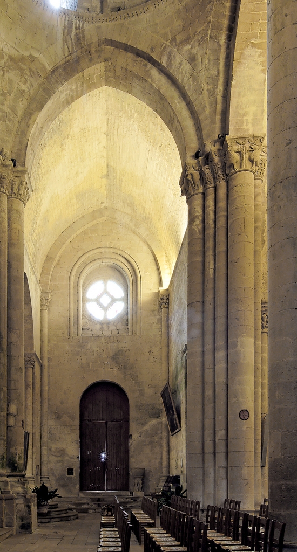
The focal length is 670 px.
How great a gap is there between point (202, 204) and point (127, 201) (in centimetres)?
1139

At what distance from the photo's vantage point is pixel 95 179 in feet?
80.6

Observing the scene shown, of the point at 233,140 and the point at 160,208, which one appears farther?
the point at 160,208

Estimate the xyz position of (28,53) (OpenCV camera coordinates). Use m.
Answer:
(-2.84, -5.26, 15.80)

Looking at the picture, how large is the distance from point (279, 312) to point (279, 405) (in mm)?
965

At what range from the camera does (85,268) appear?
26.7 meters

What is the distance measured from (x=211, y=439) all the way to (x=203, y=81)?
774cm

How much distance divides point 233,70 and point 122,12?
12.2ft

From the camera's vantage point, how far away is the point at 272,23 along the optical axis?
309 inches

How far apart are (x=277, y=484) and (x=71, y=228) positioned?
66.5 ft

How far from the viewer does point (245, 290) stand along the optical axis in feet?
42.2

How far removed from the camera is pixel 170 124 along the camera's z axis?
16.2 meters

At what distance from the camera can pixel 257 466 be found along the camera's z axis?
40.8 feet

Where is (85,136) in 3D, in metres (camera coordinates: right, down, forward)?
(-2.03, -4.49, 21.44)

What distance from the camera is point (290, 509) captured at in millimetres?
6582

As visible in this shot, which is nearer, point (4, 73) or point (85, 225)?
point (4, 73)

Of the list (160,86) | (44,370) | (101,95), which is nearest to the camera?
(160,86)

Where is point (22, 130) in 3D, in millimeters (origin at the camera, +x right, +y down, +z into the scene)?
(-2969, -3427, 15766)

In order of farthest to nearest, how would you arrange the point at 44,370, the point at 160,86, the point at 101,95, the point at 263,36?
the point at 44,370 → the point at 101,95 → the point at 160,86 → the point at 263,36

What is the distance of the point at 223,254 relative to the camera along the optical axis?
44.9 feet

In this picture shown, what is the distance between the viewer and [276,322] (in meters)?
7.14

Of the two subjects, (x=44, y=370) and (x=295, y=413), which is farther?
(x=44, y=370)

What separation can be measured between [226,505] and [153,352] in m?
13.7
